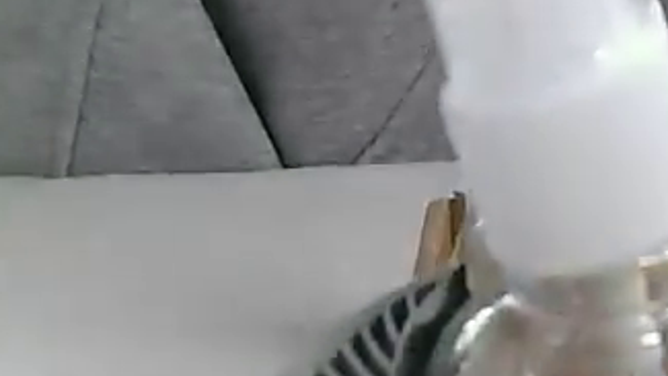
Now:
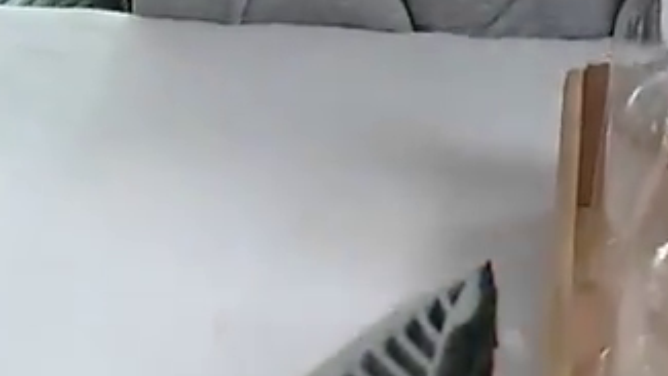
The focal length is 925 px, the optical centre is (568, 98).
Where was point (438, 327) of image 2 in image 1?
on the gripper
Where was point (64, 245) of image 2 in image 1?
out of view
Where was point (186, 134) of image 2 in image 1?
out of view
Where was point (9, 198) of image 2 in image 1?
out of view
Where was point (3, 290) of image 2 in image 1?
out of view
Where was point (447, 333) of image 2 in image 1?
on the gripper
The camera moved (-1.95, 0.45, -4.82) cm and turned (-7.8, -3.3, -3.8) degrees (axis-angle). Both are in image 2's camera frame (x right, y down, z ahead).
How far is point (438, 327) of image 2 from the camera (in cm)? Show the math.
Same point in image 1: it moves with the camera, so can't triangulate
Depth by eye ≈ 10.8 cm
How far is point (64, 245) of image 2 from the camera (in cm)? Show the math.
Same point in image 1: out of view, so can't triangulate
Depth by eye ≈ 27.0 cm
